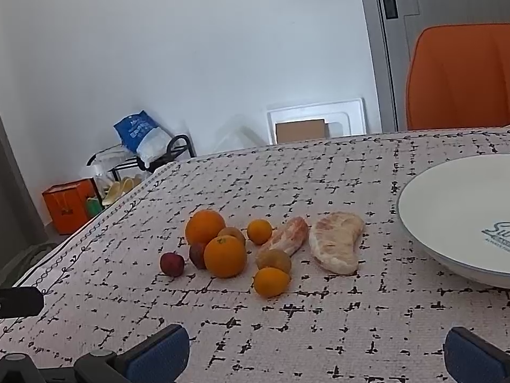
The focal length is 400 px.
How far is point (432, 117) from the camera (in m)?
0.741
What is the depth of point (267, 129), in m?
1.929
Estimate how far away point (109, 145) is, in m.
2.153
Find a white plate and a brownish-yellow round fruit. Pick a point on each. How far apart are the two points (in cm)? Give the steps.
White plate: pixel (507, 221), depth ~ 33.2 cm
Brownish-yellow round fruit: pixel (271, 257), depth ~ 32.4 cm
Difference across the image ~ 21.0 cm
Depth difference = 33.2 - 32.4 = 0.8 cm
Total distance = sqrt(difference across the image**2 + depth difference**2) = sqrt(21.0**2 + 0.8**2) = 21.0 cm
